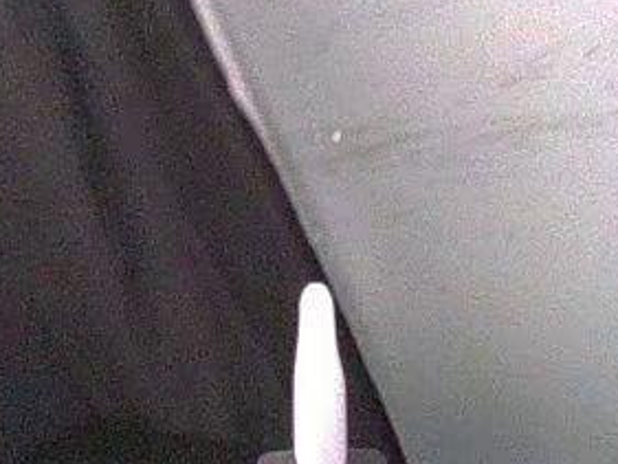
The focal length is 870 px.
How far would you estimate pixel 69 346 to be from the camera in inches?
37.72

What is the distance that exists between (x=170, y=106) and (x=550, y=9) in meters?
0.424

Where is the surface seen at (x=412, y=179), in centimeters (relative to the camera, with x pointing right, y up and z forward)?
(10.6, 5.6, 90.3)

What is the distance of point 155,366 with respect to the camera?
100.2 centimetres

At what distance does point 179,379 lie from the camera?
101.4 centimetres

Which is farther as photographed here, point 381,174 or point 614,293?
point 381,174

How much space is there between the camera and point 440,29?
797 millimetres

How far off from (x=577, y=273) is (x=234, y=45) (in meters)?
0.436

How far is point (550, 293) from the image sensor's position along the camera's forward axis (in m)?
0.868

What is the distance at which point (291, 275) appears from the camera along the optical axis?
998 mm

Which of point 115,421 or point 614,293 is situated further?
point 115,421

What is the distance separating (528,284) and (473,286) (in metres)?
0.064

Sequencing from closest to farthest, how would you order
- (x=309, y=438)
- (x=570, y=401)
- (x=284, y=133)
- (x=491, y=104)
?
(x=309, y=438), (x=491, y=104), (x=570, y=401), (x=284, y=133)

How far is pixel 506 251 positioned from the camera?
876mm

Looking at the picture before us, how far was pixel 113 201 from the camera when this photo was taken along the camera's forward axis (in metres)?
0.953

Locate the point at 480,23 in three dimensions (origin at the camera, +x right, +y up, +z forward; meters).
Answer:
(0.153, 0.187, 0.769)

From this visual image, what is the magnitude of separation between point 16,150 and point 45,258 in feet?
0.397

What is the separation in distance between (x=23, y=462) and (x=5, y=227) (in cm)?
24.9

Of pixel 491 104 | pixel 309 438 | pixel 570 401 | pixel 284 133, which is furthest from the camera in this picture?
pixel 284 133

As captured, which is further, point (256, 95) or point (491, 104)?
point (256, 95)

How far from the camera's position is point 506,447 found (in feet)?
3.307

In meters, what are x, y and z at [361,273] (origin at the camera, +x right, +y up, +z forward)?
(0.060, -0.046, 1.015)

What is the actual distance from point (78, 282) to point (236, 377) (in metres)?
0.219
